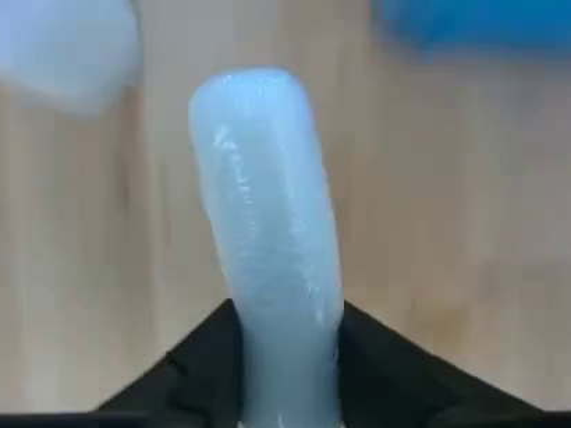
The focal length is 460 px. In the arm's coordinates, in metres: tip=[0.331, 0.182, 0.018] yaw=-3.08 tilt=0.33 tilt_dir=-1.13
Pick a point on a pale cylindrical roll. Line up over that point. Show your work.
Pale cylindrical roll: pixel (269, 248)
Going straight down, the gripper lands at: (299, 326)
Gap right in the image: about -0.005 m
Gap up in the image: about 0.019 m
Image right, in the arm's axes = (cos(yaw), sin(yaw)) = (cos(-3.08), sin(-3.08)) = (-0.998, -0.062)
Image up, in the arm's axes = (-sin(yaw), cos(yaw)) = (0.062, -0.998)
Move = gap right * image right + gap up * image up = -0.005 * (-0.998, -0.062) + 0.019 * (0.062, -0.998) = (0.006, -0.019) m
Goal = tip + move = (0.331, 0.182) + (0.006, -0.019) = (0.337, 0.163) m
Distance to move = sqrt(0.006^2 + (-0.019)^2) = 0.01992 m
Lined up before moving (within 0.02 m)? 0.01992 < 0.02, so yes
